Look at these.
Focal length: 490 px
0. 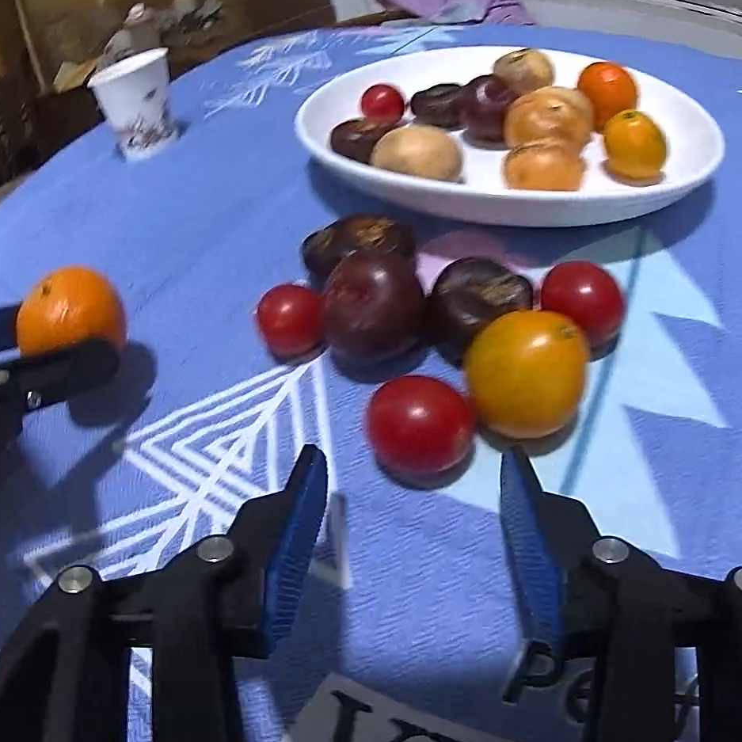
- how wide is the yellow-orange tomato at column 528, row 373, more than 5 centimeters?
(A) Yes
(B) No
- (B)
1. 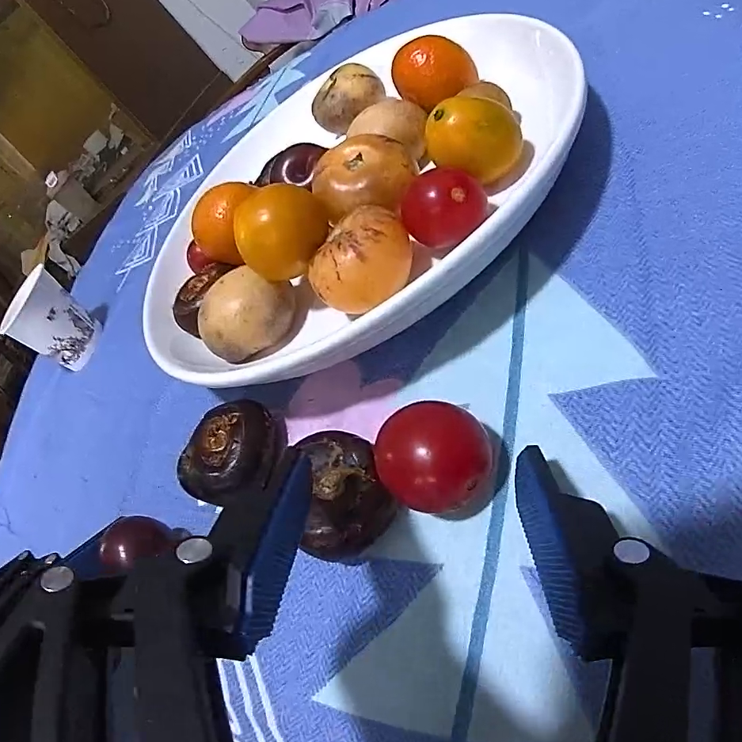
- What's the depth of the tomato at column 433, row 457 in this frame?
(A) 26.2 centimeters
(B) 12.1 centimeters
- (B)
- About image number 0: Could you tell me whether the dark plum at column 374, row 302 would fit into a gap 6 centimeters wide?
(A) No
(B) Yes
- (B)
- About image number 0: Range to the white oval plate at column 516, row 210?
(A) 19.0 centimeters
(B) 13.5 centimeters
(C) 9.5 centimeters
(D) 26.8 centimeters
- (A)
